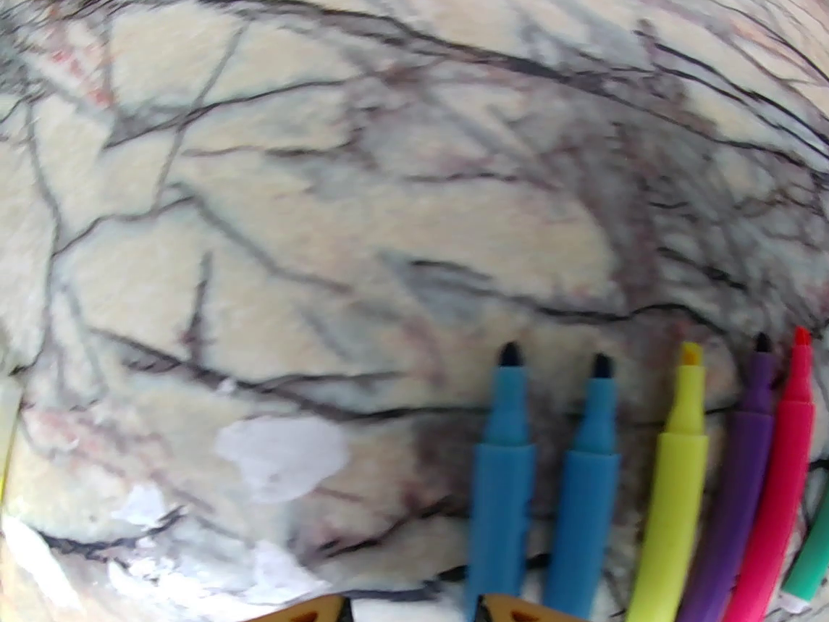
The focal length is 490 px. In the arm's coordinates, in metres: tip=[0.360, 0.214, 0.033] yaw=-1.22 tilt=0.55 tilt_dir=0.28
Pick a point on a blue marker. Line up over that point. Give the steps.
Blue marker: pixel (503, 472)
Spot straight below the gripper: (421, 528)
Gap right in the picture ≈ 0.019 m
Gap up in the picture ≈ 0.017 m
Picture right, in the arm's axes = (cos(yaw), sin(yaw)) = (cos(-1.22), sin(-1.22)) = (0.344, -0.939)
Picture up, in the arm's axes = (-sin(yaw), cos(yaw)) = (0.939, 0.344)
Move = gap right × picture right + gap up × picture up = 0.019 × (0.344, -0.939) + 0.017 × (0.939, 0.344) = (0.022, -0.012) m
Goal = tip + move = (0.360, 0.214) + (0.022, -0.012) = (0.382, 0.202) m
Distance to move = √(0.022² + (-0.012)²) = 0.025 m
Lined up before the move (within 0.02 m)? 0.025 ≥ 0.02, so no
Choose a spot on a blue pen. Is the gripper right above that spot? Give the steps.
Blue pen: pixel (590, 467)
Spot straight below the gripper: (421, 528)
Gap right in the picture ≈ 0.042 m
Gap up in the picture ≈ 0.018 m
Picture right, in the arm's axes = (cos(yaw), sin(yaw)) = (cos(-1.22), sin(-1.22)) = (0.344, -0.939)
Picture up, in the arm's axes = (-sin(yaw), cos(yaw)) = (0.939, 0.344)
Move = gap right × picture right + gap up × picture up = 0.042 × (0.344, -0.939) + 0.018 × (0.939, 0.344) = (0.031, -0.033) m
Goal = tip + move = (0.360, 0.214) + (0.031, -0.033) = (0.391, 0.181) m
Distance to move = √(0.031² + (-0.033)²) = 0.045 m
Lined up (within 0.02 m)? 0.045 ≥ 0.02, so no
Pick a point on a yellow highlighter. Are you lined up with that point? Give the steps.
Yellow highlighter: pixel (674, 500)
Spot straight below the gripper: (421, 528)
Gap right in the picture ≈ 0.068 m
Gap up in the picture ≈ 0.006 m
Picture right, in the arm's axes = (cos(yaw), sin(yaw)) = (cos(-1.22), sin(-1.22)) = (0.344, -0.939)
Picture up, in the arm's axes = (-sin(yaw), cos(yaw)) = (0.939, 0.344)
Move = gap right × picture right + gap up × picture up = 0.068 × (0.344, -0.939) + 0.006 × (0.939, 0.344) = (0.029, -0.062) m
Goal = tip + move = (0.360, 0.214) + (0.029, -0.062) = (0.389, 0.152) m
Distance to move = √(0.029² + (-0.062)²) = 0.068 m
Lined up (within 0.02 m)? 0.068 ≥ 0.02, so no
